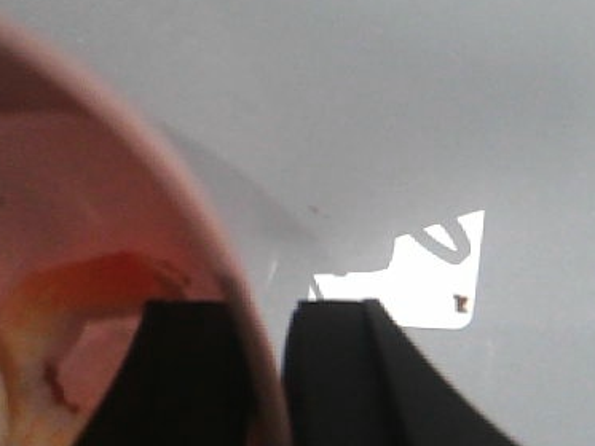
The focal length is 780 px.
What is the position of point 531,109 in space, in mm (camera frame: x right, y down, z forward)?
(44, -21, 148)

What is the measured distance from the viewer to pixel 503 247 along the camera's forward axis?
15.7 cm

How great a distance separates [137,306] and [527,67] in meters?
0.08

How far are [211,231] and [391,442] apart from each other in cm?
7.3

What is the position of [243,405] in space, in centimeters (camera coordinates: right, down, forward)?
(-0.6, 1.9, 8.6)

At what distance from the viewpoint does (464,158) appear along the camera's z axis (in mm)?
151

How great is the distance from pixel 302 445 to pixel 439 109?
0.270 feet

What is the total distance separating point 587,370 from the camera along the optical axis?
0.17 m

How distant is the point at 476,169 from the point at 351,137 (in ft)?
0.08

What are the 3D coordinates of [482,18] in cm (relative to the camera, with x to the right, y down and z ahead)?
(3.4, -3.7, 14.2)

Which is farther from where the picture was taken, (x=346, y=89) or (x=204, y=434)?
(x=346, y=89)

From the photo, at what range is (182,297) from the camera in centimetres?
14.2

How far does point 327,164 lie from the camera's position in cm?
15.0

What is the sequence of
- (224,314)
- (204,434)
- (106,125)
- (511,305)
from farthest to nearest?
1. (511,305)
2. (106,125)
3. (224,314)
4. (204,434)

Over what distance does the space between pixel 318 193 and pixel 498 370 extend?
0.05 metres

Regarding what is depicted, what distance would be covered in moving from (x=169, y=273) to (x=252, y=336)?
0.02 metres

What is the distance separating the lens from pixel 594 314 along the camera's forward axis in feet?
0.53

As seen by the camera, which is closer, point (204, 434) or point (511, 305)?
point (204, 434)

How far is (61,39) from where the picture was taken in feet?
0.46

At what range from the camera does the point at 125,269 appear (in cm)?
14.3

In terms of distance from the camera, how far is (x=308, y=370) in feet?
0.31

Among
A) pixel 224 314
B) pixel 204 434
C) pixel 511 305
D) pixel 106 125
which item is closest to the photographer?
pixel 204 434

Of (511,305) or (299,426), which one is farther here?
(511,305)
